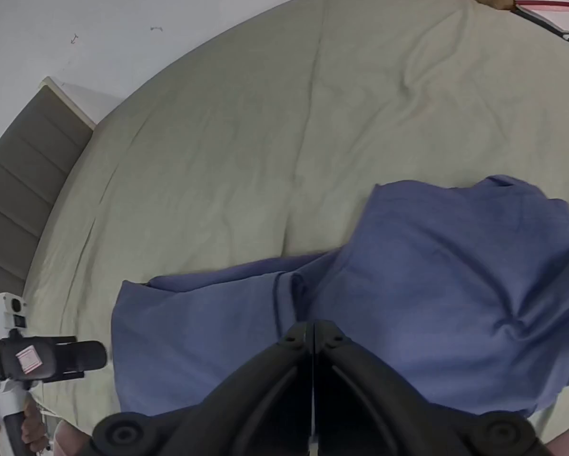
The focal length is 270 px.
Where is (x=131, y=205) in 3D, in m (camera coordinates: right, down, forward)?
(-0.269, -0.036, 0.428)

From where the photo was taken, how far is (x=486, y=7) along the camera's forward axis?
0.999ft

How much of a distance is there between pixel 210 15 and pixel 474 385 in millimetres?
1178

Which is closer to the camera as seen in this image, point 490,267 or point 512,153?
point 490,267

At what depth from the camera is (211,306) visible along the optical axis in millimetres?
202

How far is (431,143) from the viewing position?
0.230m

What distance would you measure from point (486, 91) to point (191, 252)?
395mm

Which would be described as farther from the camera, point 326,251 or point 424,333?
point 326,251

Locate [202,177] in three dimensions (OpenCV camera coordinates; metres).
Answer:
(-0.115, -0.068, 0.362)

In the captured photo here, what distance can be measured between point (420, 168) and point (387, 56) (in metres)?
0.226

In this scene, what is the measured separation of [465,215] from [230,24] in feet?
3.522

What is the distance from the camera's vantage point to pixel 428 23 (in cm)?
33.7

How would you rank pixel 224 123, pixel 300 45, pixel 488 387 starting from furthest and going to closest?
pixel 300 45 → pixel 224 123 → pixel 488 387

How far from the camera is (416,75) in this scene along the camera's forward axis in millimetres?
282

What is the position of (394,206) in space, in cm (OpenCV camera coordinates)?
(7.2, -1.4, 16.7)

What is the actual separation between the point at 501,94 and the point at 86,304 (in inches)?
25.94

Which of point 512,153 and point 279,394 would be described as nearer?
point 279,394

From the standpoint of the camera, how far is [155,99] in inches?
27.83

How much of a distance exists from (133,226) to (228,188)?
7.49 inches

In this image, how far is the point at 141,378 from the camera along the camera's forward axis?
20.2 cm

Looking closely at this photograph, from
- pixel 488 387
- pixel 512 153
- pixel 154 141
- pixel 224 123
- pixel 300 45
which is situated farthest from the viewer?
pixel 154 141

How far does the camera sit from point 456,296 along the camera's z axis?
0.132 metres

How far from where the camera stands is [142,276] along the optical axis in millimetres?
323
